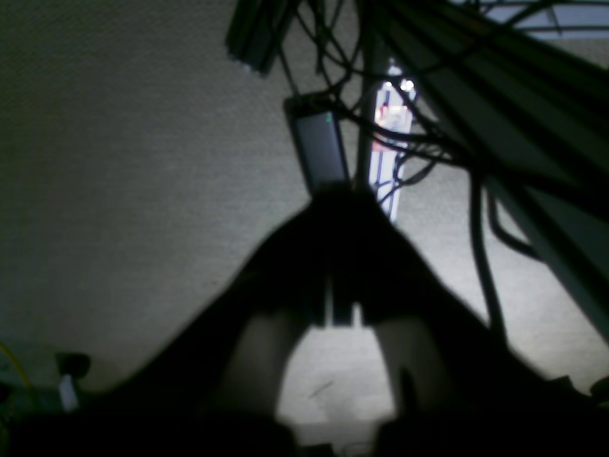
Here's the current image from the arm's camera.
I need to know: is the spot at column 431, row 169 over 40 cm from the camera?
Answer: Yes
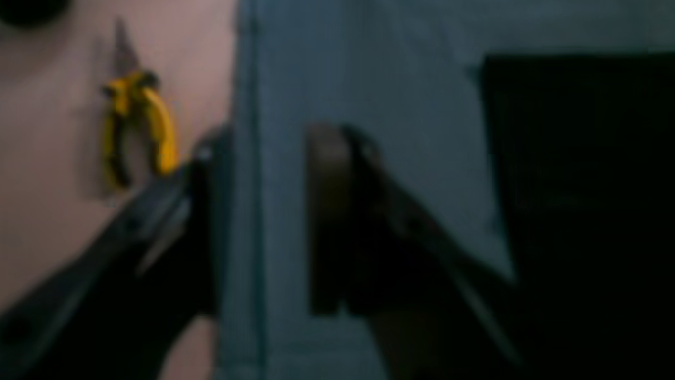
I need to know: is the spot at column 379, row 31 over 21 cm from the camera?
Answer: Yes
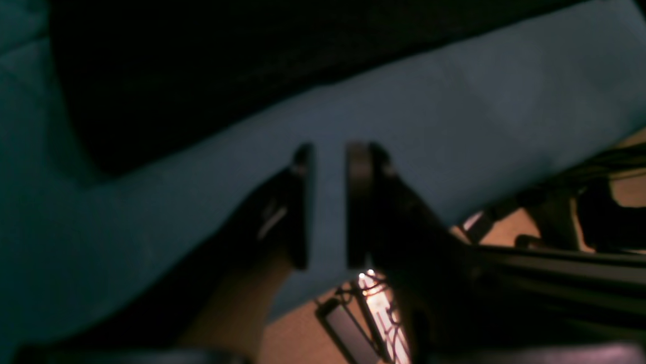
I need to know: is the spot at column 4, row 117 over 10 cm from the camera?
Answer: Yes
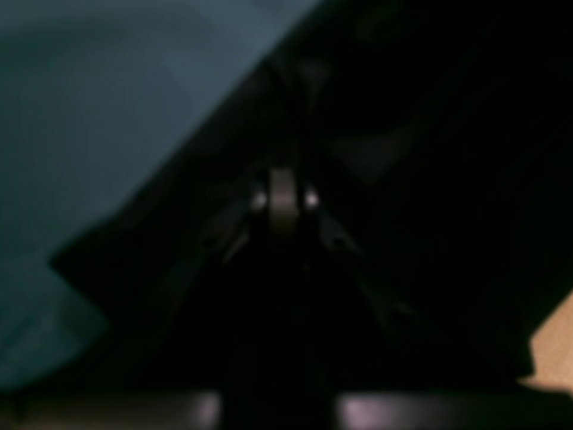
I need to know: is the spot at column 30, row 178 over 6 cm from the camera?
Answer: Yes
